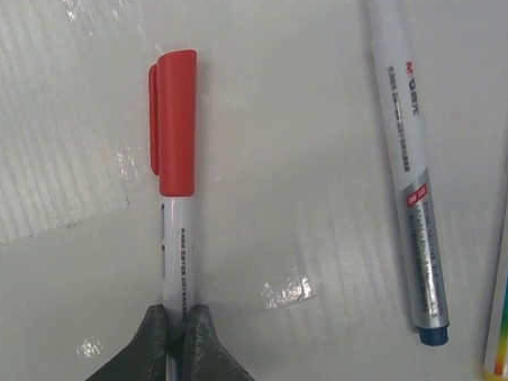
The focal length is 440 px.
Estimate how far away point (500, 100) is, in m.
0.132
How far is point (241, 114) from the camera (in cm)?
13.4
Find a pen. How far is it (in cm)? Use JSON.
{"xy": [393, 63], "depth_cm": 12.5}
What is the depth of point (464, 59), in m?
0.130
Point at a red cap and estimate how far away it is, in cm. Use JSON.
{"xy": [171, 79], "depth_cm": 12.3}
